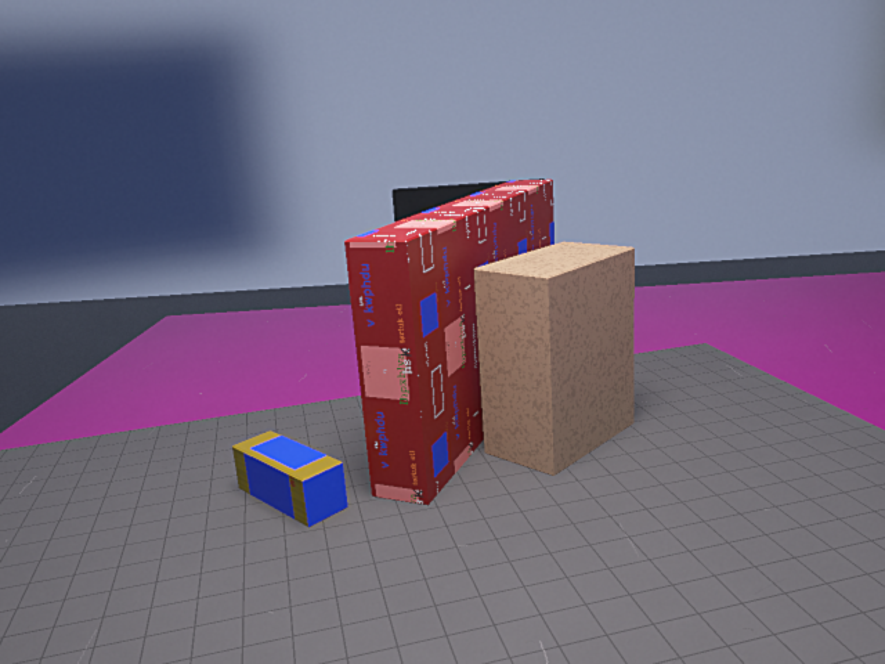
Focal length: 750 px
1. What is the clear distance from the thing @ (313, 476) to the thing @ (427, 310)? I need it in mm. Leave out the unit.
14
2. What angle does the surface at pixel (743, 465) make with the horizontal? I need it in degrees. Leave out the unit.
0
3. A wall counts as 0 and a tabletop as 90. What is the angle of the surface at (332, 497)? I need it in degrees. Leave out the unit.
0
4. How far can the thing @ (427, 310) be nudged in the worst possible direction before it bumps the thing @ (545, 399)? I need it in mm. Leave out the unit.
6
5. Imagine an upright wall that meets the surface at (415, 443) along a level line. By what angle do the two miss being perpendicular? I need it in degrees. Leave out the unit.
90
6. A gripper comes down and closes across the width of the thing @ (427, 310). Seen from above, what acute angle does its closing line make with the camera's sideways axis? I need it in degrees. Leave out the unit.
25
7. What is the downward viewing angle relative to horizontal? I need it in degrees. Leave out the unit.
17
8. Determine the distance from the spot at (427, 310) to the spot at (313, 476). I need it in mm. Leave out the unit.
94
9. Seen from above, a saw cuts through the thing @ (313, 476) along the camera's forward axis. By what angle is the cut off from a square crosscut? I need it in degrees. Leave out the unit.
44
